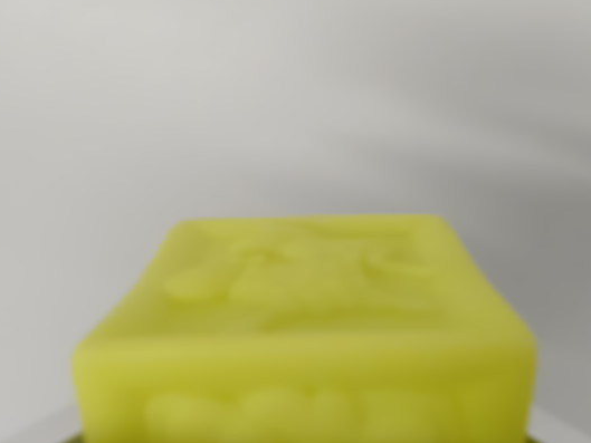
Find the real distance, not the image one, between the point at column 264, row 80 and the point at column 145, row 189.
Approximately 3.0 inches

Range to the point at column 264, row 80?
Approximately 10.2 inches

What is the distance between the point at column 570, row 25 and the point at column 179, row 44, measured point to point?
Approximately 6.8 inches

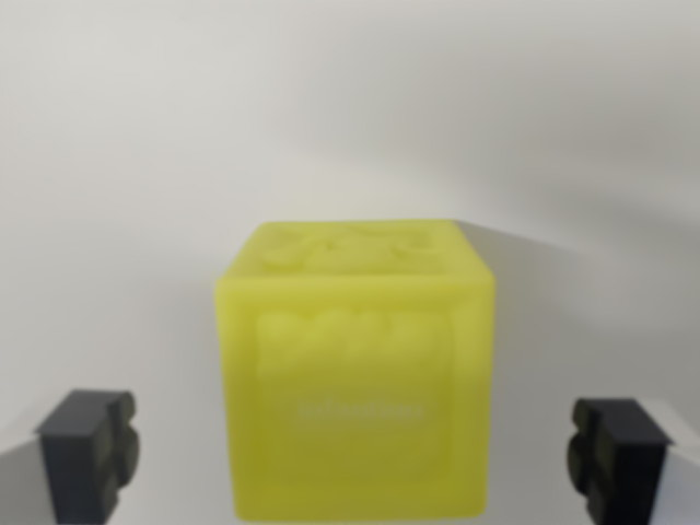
Find the real distance, not the image one, between the point at column 207, row 321 and the point at column 453, row 67.
Approximately 3.9 inches

Range to the point at column 13, row 469?
Approximately 3.4 inches

What is the distance between the point at column 13, row 469 and the point at column 241, row 221, measured point to point?
Approximately 3.3 inches

